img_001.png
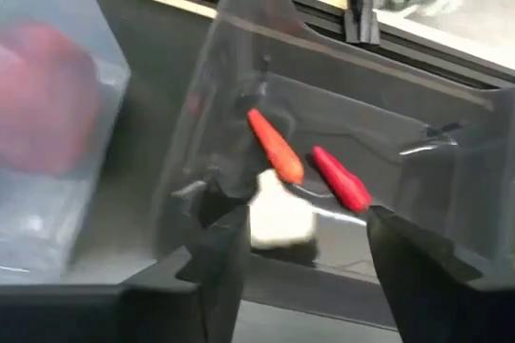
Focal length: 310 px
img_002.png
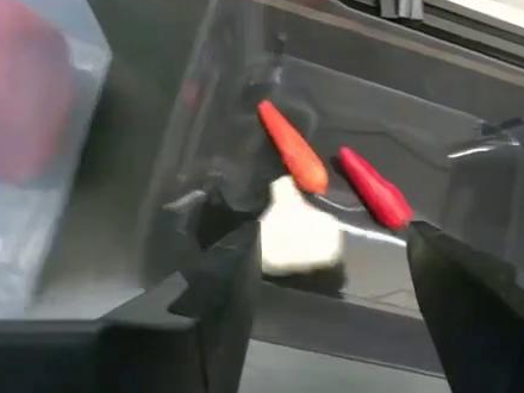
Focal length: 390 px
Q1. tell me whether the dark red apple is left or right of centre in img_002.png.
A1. left

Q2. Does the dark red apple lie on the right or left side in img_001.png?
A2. left

